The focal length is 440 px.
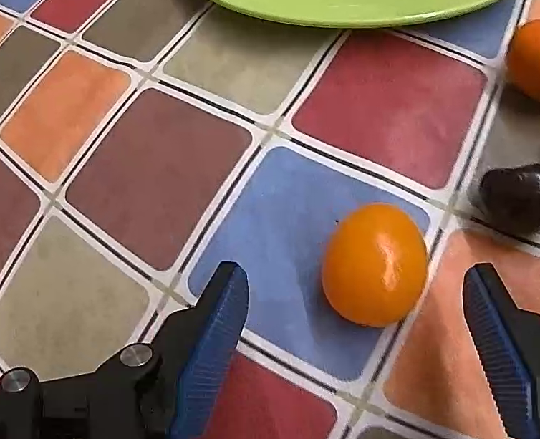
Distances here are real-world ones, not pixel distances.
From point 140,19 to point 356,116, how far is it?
14.2cm

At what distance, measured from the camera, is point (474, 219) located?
5.75 inches

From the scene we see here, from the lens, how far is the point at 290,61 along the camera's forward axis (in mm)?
192

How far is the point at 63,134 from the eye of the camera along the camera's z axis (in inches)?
7.88

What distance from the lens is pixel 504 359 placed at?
0.081 metres

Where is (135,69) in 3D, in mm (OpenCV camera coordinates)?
(-71, -73, 209)

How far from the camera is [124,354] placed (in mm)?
87

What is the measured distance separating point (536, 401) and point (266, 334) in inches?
3.64

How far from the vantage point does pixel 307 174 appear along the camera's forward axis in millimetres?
166

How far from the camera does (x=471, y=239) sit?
0.143 m

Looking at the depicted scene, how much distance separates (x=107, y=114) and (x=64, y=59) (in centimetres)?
6.5

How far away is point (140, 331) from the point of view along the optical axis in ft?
0.501

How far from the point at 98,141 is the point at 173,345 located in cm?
13.2

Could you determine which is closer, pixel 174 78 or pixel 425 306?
pixel 425 306

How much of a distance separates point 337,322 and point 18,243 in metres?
0.144

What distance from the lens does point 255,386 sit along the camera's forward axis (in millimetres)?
138

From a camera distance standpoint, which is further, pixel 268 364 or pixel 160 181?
pixel 160 181

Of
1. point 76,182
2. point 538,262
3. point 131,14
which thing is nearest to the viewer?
point 538,262

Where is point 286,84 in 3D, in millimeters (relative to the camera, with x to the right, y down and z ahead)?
(6, -59, 186)

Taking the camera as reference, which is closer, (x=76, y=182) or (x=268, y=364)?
(x=268, y=364)

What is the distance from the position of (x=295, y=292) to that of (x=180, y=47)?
137 mm

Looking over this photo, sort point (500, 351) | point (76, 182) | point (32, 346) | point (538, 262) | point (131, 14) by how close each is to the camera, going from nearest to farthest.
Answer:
point (500, 351) → point (538, 262) → point (32, 346) → point (76, 182) → point (131, 14)

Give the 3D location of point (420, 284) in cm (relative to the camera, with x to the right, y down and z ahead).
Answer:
(4.4, 2.0, 12.5)
